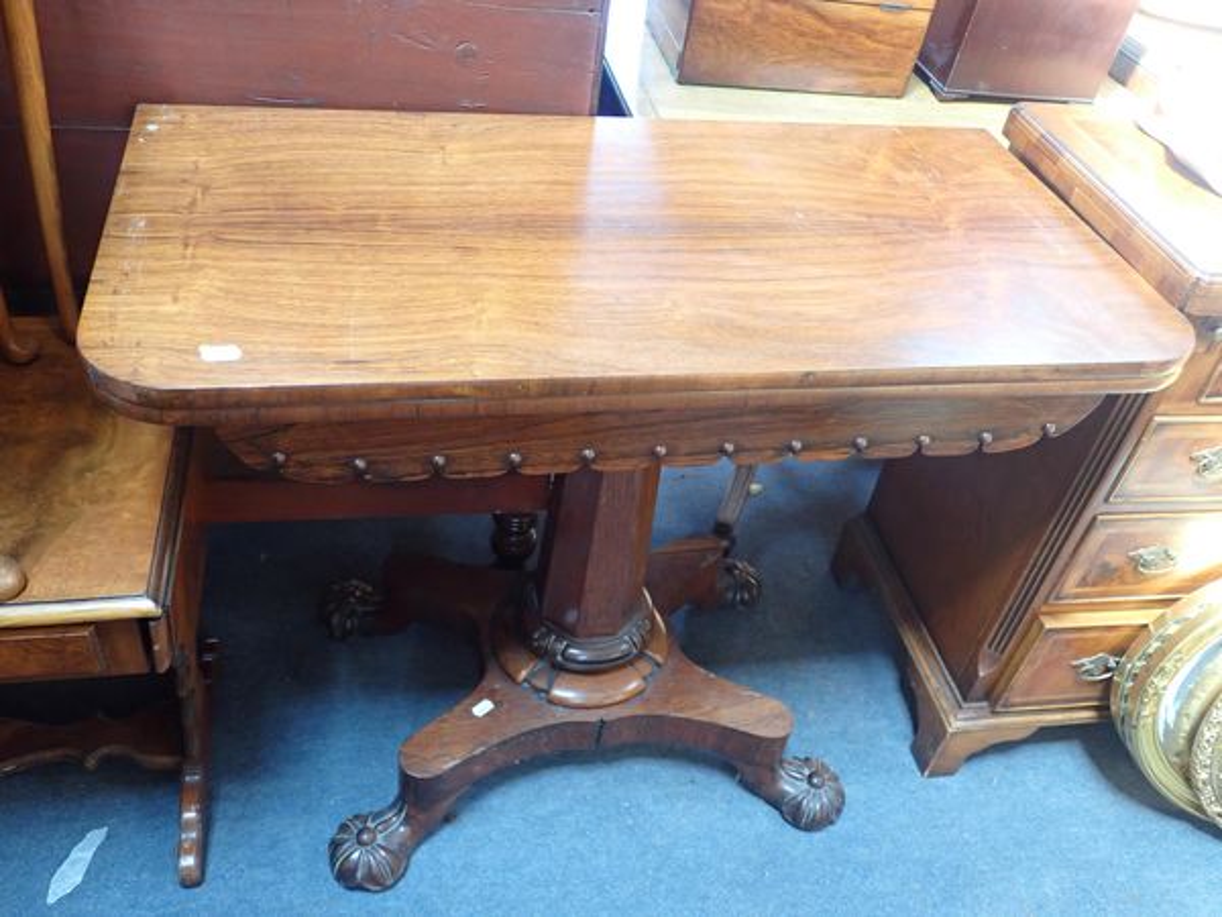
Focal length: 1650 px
Prompt: narrower than 0.048 m, the carved claw foot @ [371, 848]? Yes or no?
Response: No

Prompt: Measure longest side of the table apron. Answer in meters. Number only.
Response: 0.7

Prompt: I need the actual distance from the table apron @ [652, 439] to the carved claw foot @ [371, 848], not the on-screen one. Answer in meters. Number only.
Response: 0.6

Prompt: Which one is less deep in the scene, the table apron or the carved claw foot @ [371, 848]?
Response: table apron

